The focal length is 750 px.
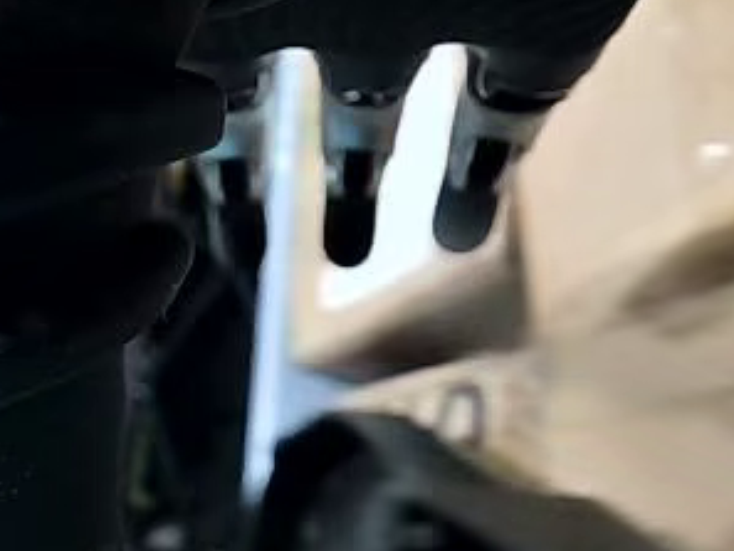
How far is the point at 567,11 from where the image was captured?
3.61 inches

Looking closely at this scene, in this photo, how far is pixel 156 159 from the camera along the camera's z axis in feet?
0.18

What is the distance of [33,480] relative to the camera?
5.9 cm

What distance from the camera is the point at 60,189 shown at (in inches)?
1.89

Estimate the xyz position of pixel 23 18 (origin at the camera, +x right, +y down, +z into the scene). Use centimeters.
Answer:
(-2.0, -1.5, 4.4)

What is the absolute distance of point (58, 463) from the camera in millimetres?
60

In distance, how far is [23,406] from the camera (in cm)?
5.5

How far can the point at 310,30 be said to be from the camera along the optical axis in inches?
3.50

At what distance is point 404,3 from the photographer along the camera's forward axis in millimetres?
84

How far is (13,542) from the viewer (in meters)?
0.06

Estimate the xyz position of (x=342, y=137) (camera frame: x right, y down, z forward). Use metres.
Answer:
(-0.005, -0.025, 0.141)

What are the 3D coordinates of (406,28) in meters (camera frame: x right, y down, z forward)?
(0.004, -0.028, 0.090)
